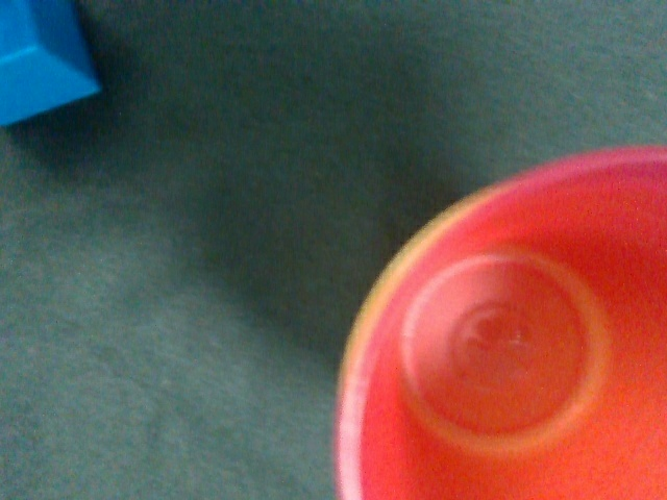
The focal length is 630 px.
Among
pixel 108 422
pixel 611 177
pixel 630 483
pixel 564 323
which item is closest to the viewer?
pixel 611 177

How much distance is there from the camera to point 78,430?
7.25 inches

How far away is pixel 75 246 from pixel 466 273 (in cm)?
11.1

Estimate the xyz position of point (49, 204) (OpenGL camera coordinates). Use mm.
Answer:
(-82, 13, -184)

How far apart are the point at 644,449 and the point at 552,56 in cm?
10.6

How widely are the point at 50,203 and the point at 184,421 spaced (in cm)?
7.4

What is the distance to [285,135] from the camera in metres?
0.18

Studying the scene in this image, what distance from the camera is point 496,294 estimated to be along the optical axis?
16.6 cm

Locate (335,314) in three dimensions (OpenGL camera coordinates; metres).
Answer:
(0.000, -0.018, -0.182)

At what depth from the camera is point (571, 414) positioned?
0.16 meters

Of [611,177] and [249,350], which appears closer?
[611,177]

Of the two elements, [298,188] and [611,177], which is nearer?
[611,177]

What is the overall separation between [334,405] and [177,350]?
48mm

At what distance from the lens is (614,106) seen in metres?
0.18

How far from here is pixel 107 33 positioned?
183 mm

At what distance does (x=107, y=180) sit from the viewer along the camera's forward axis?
183 mm

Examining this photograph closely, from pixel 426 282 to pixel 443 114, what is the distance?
0.166 ft

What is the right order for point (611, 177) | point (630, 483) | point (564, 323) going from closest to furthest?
point (611, 177)
point (630, 483)
point (564, 323)

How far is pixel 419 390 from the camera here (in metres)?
0.17

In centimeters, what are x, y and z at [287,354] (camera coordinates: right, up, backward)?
(-1.4, -3.0, -18.2)

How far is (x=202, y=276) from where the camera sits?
0.18 m

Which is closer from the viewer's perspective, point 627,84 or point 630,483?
point 630,483
